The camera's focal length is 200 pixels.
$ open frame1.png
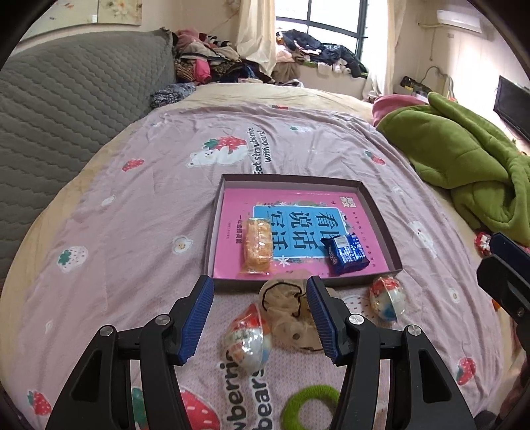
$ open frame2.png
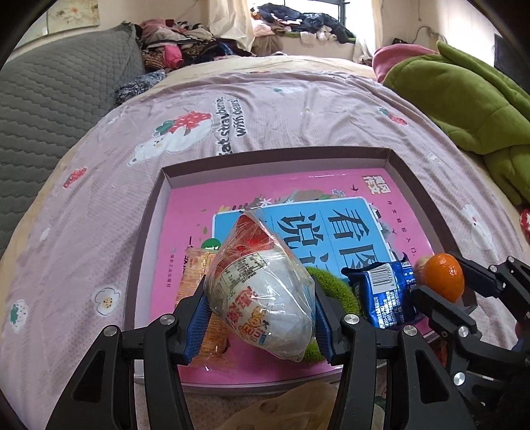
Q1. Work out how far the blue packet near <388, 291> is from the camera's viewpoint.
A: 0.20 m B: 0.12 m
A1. B

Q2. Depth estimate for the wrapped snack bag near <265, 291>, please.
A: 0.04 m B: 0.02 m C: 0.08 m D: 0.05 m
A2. C

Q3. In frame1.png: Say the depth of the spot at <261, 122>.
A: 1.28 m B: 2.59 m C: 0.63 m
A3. C

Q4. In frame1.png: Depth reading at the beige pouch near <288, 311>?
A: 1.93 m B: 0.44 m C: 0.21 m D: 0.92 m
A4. C

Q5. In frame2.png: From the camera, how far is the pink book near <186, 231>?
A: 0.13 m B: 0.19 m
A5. B

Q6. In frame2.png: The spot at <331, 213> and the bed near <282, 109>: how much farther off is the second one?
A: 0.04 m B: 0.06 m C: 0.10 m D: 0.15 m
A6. D

